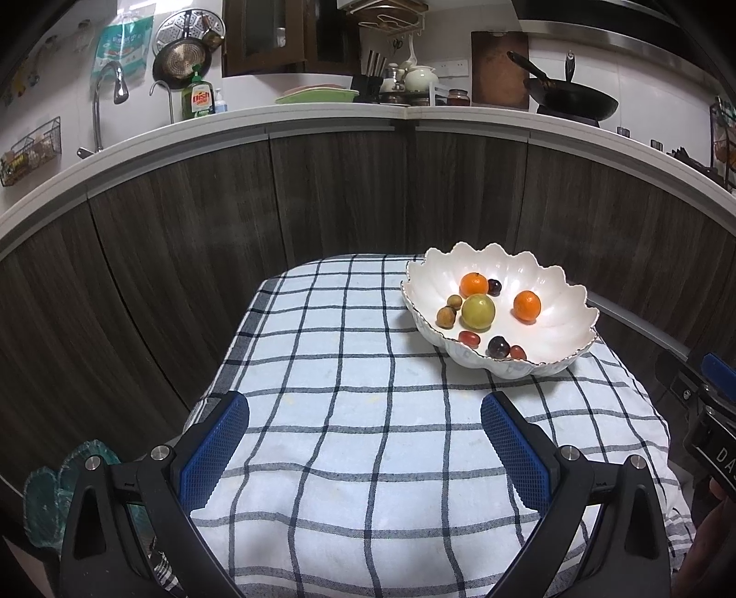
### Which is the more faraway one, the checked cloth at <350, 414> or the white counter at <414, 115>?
The white counter.

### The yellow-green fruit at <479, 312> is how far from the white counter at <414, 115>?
About 64.4 centimetres.

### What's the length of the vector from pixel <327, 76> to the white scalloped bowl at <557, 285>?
About 128.8 centimetres.

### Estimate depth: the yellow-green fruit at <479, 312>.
About 34.9 centimetres.

